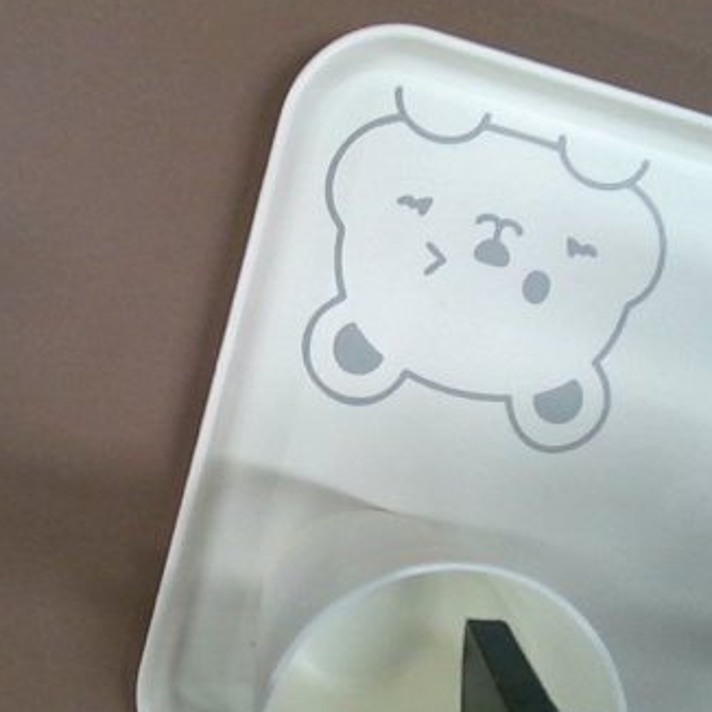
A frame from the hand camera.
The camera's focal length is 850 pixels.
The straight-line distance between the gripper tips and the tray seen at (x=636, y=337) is 16.2 centimetres.
